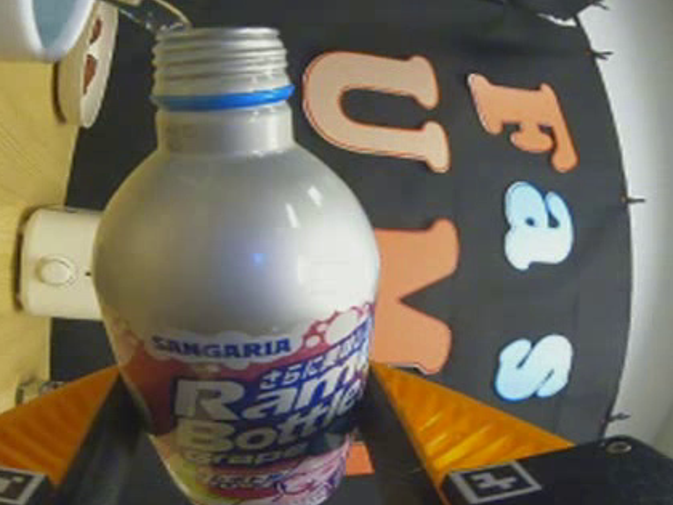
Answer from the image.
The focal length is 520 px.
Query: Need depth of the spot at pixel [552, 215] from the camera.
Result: Close to 964 mm.
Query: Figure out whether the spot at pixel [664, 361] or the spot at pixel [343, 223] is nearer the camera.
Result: The spot at pixel [343, 223], it seems.
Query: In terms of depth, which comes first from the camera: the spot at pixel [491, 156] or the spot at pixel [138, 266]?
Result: The spot at pixel [138, 266], by the look of it.
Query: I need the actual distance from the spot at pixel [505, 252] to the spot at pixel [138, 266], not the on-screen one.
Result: Roughly 900 mm.
